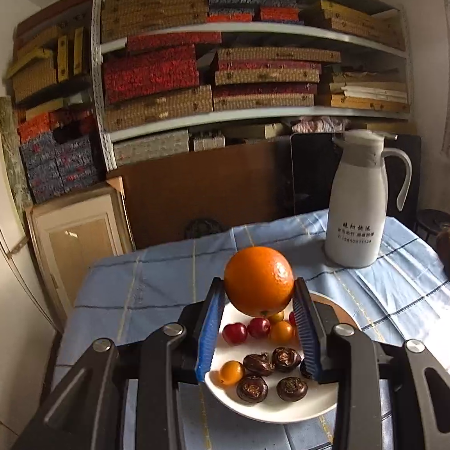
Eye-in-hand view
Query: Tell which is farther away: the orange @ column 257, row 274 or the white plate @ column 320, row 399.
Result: The white plate is more distant.
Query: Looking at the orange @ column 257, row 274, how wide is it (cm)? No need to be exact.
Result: Around 3 cm, I'd say.
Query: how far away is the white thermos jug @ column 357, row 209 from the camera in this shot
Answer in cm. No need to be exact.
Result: About 46 cm from the camera.
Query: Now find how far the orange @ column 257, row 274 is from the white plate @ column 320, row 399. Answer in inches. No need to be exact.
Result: Estimated: 11 in.
